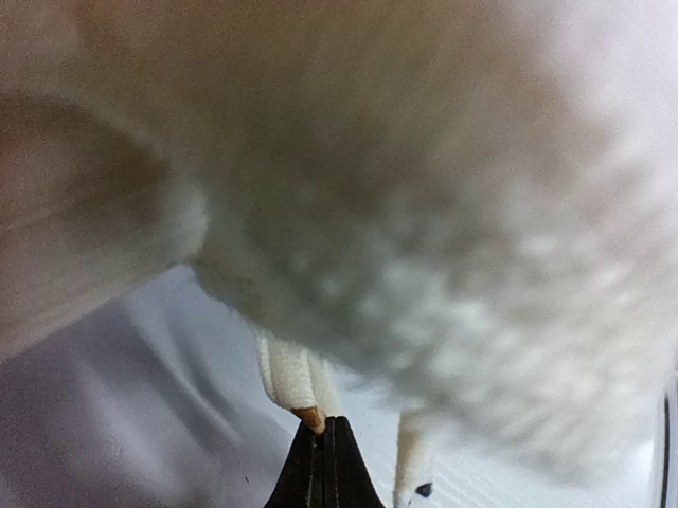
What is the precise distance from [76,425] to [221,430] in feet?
0.17

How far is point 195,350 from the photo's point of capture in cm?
12.6

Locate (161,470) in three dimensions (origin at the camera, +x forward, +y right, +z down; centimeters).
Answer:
(9.2, -5.3, 7.1)

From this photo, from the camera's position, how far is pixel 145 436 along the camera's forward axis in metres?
0.10

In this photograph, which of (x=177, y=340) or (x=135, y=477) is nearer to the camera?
(x=135, y=477)

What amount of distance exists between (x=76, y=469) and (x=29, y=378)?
0.124 feet

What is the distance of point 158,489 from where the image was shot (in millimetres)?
87

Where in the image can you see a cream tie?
[286,373]

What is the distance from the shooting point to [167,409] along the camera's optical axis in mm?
107

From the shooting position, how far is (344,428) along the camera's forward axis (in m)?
0.08

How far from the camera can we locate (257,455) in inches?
4.19

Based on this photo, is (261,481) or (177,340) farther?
(177,340)

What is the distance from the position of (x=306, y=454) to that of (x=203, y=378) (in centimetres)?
6.2

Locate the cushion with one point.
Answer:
(424, 212)

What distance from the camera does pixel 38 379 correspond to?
9.3 centimetres

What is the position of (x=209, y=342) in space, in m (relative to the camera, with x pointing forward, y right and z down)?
(0.130, -0.046, 0.036)

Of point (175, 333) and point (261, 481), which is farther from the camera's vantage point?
point (175, 333)

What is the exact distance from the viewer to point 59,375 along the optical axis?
9.8 cm
